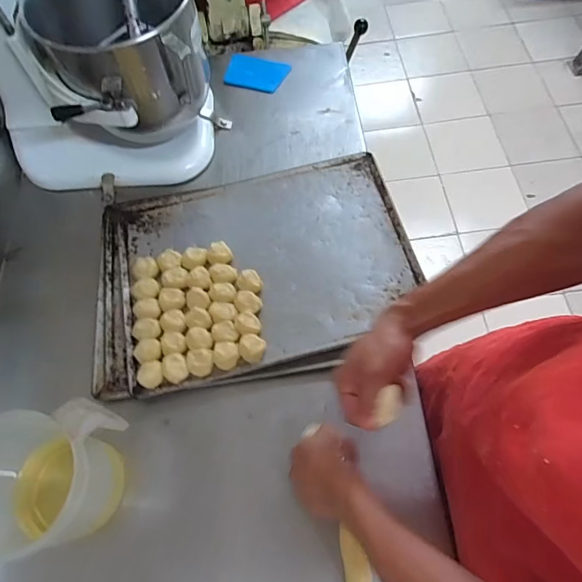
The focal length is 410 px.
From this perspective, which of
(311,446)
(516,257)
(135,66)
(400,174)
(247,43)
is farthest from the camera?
(400,174)

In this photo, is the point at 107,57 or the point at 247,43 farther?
the point at 247,43

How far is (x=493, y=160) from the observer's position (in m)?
1.769

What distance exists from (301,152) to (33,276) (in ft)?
1.680

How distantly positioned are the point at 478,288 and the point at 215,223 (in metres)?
0.444

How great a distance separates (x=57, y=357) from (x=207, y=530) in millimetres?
340

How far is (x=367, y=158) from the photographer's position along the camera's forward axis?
0.720 metres

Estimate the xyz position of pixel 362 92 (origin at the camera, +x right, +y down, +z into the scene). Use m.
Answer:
(0.342, -0.946, 2.021)

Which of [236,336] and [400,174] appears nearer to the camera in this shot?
[236,336]

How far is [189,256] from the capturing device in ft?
2.123

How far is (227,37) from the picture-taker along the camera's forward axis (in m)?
0.930

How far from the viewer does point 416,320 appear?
1.386 feet

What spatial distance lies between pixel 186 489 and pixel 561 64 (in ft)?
7.935

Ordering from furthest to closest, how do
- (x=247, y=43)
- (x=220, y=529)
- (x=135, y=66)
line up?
(x=247, y=43) > (x=135, y=66) > (x=220, y=529)

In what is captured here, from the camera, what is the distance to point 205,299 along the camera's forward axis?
0.613 metres

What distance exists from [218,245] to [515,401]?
0.458m

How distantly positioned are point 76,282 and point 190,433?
0.340m

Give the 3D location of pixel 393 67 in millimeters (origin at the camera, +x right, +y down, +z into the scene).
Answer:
(497, -1084, 2055)

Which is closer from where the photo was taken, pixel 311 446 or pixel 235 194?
pixel 311 446

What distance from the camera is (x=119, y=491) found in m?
0.505

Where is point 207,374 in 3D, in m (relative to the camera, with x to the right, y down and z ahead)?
(-0.117, 0.118, 0.572)

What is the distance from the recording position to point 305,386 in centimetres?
58.0

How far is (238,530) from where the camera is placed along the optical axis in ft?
1.721
